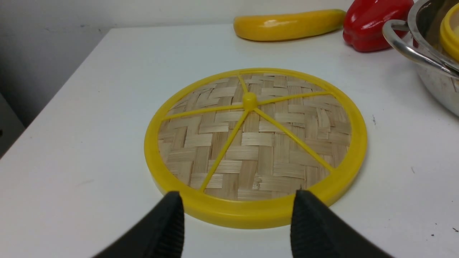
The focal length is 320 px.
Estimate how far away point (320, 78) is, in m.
0.400
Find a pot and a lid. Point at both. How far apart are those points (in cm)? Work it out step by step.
Pot: pixel (437, 68), depth ≈ 28.8 cm
Lid: pixel (255, 137), depth ≈ 29.6 cm
Gap in the image plane ≈ 17.1 cm
Depth gap = 29.6 - 28.8 = 0.8 cm
Straight-line distance = √(gap in the image plane² + depth gap²) = √(17.1² + 0.8²) = 17.1 cm
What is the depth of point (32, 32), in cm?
55.3
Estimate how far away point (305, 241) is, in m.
0.101
